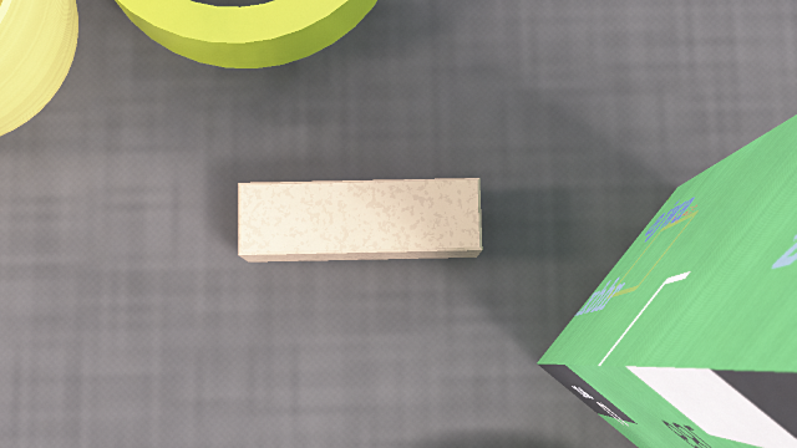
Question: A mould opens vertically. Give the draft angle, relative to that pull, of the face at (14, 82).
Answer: 3°

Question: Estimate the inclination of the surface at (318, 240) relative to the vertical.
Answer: 90°

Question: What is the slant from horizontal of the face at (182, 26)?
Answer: 1°

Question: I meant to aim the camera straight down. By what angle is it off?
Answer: 8°

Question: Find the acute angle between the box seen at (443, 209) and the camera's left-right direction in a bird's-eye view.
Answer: 1°

